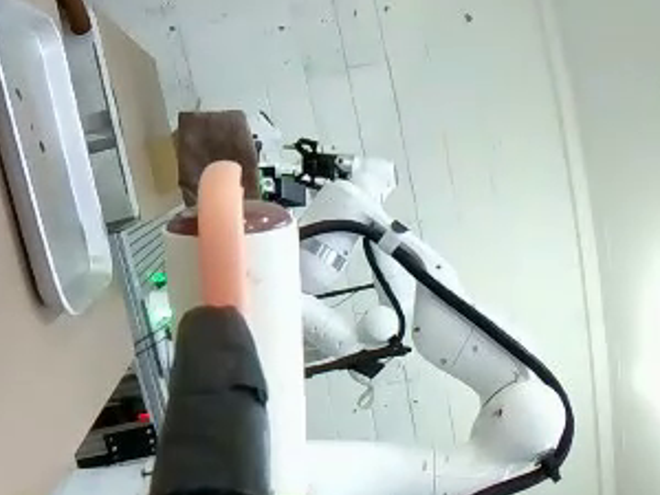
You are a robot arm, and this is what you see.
Operator: How far away from the viewer does the point at column 452, row 128 sit?
Robot: It's about 13.4 ft away.
Operator: Please report the distance between the lens and the point at column 383, row 34.
Robot: About 13.2 ft from the camera.
Operator: Given the point at column 485, row 454 and the point at column 416, row 56, return the one farther from the camera.
Robot: It's the point at column 416, row 56.
Operator: If I'm looking through this camera, how far away is the point at column 405, row 416?
Robot: Approximately 13.2 ft.
Operator: quick q: the point at column 599, row 331 farther from cam than the point at column 647, row 397? Yes or no?
Robot: Yes.
Operator: How far is the point at column 383, row 34 to the point at column 452, row 128?
Robot: Straight line: 2.0 ft.
